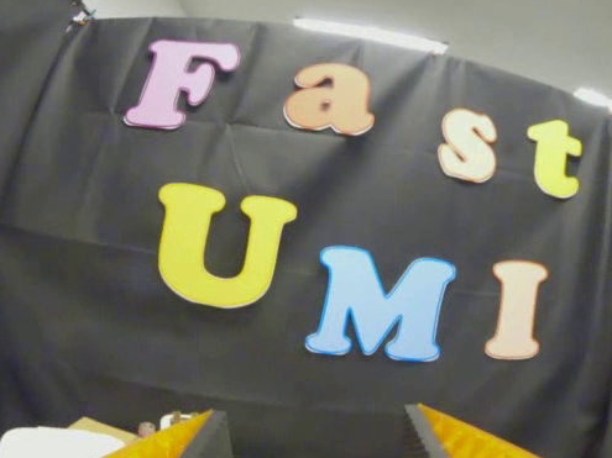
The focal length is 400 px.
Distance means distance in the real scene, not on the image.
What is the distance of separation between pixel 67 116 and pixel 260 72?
0.65 meters

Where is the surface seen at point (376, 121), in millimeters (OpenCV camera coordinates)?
(193, -340, 1048)

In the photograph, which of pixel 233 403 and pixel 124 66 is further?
pixel 124 66

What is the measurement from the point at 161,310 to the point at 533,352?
0.98m

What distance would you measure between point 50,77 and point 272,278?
1.12m

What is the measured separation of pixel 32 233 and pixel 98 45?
78.7cm

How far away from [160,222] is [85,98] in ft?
1.91

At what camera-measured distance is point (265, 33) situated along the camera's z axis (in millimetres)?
1136

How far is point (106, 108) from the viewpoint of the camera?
1081 mm

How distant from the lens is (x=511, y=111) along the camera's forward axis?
96.8 centimetres

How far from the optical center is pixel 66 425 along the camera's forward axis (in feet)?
2.99

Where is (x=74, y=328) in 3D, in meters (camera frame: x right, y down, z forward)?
(-0.662, 0.317, 0.957)

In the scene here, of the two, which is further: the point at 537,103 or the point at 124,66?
the point at 124,66

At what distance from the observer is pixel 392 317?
96.8cm

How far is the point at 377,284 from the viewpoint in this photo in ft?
3.23

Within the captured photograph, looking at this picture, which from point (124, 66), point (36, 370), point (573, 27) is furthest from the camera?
point (573, 27)

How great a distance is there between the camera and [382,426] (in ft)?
3.12

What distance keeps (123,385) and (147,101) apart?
950mm

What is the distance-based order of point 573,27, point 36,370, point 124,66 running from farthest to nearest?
point 573,27
point 124,66
point 36,370

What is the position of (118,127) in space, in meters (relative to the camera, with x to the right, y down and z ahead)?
(-0.569, -0.352, 1.068)

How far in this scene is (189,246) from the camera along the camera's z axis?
1.00m

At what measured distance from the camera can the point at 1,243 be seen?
96.9 centimetres
